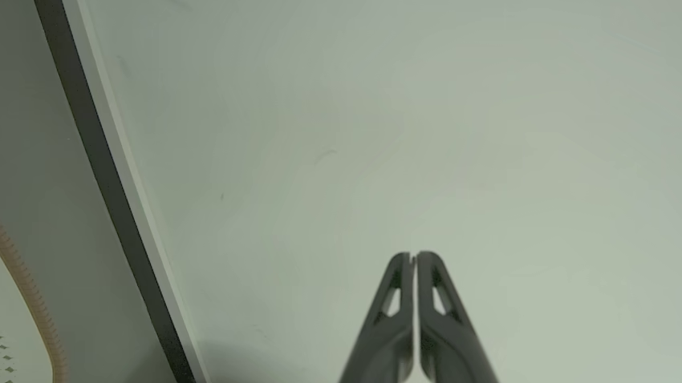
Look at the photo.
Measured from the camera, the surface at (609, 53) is forty-nine centimetres away.
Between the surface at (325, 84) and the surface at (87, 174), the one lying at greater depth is the surface at (87, 174).
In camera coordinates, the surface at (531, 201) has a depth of fifty-nine centimetres.
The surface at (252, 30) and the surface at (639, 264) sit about seventy-two centimetres from each other.
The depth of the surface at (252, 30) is fifty-seven centimetres.
